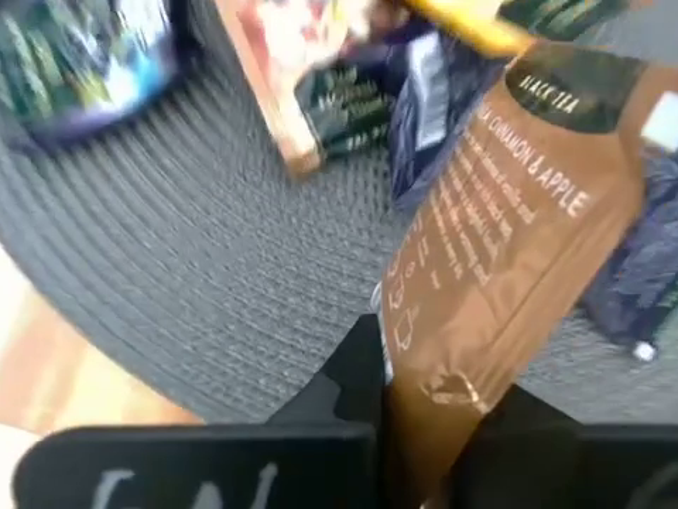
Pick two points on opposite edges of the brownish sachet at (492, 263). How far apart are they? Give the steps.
Actual span ~ 6.3 cm
Edges: (391, 423), (623, 56)
Span in the image = sqrt((623 - 391)**2 + (423 - 56)**2) = 434 px
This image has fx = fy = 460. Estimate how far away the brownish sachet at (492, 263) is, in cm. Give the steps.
Distance from the camera = focal length * actual span / span in the image = 460 * 6.3 / 434 = 6.7 cm
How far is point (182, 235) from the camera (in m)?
0.150
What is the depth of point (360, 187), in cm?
15.5
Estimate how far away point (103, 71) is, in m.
0.147
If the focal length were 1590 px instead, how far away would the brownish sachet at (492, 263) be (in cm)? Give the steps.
Distance from the camera = focal length * actual span / span in the image = 1590 * 6.3 / 434 = 23.1 cm
